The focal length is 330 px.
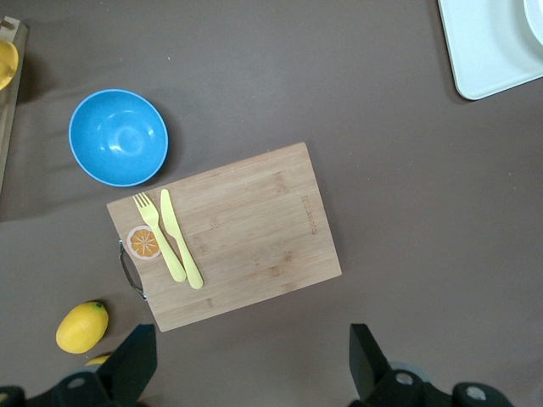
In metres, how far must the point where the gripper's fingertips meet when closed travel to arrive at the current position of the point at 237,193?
0.375

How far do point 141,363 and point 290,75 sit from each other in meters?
0.470

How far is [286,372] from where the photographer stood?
0.610 meters

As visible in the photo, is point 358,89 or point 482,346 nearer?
point 358,89

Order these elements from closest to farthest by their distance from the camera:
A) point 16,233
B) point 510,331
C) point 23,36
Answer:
point 23,36
point 16,233
point 510,331

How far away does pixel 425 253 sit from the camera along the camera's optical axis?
1.928 ft

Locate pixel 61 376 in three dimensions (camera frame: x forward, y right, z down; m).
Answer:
(0.574, -0.374, 0.298)

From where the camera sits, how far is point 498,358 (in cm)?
64.3

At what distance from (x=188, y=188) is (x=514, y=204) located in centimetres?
57.0

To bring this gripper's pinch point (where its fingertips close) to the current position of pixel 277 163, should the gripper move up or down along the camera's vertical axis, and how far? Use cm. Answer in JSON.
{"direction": "up", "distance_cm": 13.2}

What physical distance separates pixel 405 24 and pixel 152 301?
23.85 inches

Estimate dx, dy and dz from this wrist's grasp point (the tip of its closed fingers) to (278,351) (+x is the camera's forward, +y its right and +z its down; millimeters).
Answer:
(436, 19, 202)

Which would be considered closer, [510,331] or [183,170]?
[183,170]

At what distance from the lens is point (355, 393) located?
2.071ft

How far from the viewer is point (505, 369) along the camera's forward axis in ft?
2.130

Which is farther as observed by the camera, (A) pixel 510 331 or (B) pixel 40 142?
(A) pixel 510 331

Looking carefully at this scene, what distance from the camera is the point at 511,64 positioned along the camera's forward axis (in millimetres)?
535

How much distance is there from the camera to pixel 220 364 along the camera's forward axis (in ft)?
1.954

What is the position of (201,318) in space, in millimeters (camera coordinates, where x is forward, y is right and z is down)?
(563, -125, 191)

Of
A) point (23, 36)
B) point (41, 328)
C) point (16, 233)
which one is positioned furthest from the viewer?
point (41, 328)

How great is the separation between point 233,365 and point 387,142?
477 mm

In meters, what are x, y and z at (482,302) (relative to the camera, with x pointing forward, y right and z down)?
(0.616, 0.394, 0.180)

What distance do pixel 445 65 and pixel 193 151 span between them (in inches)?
16.85

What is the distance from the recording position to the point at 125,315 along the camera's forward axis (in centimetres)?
56.3

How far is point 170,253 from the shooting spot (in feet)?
1.740

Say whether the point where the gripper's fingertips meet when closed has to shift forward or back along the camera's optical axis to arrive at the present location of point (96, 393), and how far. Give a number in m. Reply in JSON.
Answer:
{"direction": "back", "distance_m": 0.066}

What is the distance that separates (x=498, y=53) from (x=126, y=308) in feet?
2.457
